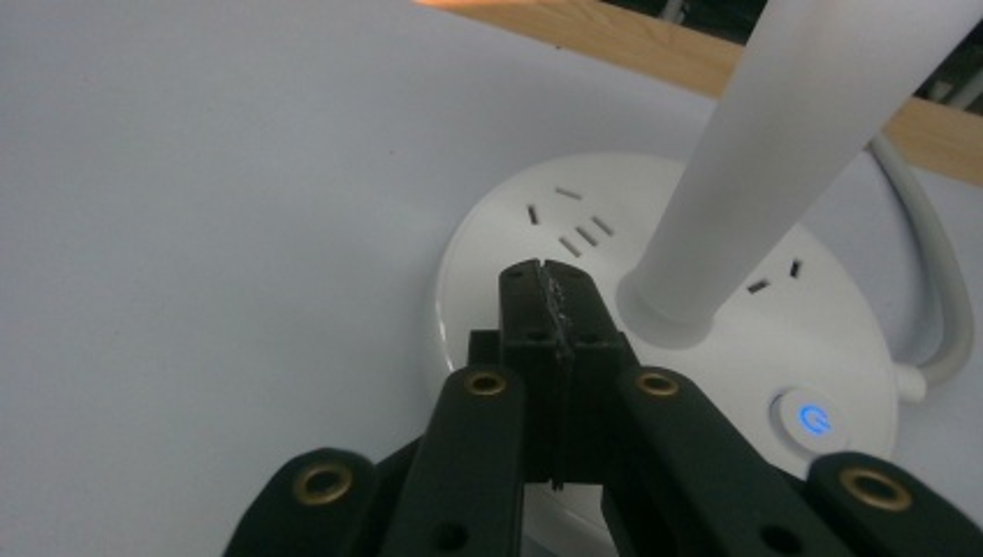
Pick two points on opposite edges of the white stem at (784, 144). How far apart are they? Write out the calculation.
Physical size: about 2.2 cm
Edges: (724, 92), (831, 185)
Size in the image = sqrt((831 - 724)^2 + (185 - 92)^2) = 142 px
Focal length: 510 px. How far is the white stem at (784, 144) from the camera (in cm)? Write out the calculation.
Distance = focal length * physical size / size in the image = 510 * 2.2 / 142 = 7.9 cm
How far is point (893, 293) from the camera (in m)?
0.174
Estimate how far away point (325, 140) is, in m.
0.194
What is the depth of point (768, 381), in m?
0.117
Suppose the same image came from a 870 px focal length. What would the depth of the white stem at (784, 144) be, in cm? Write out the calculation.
Distance = focal length * physical size / size in the image = 870 * 2.2 / 142 = 13.5 cm
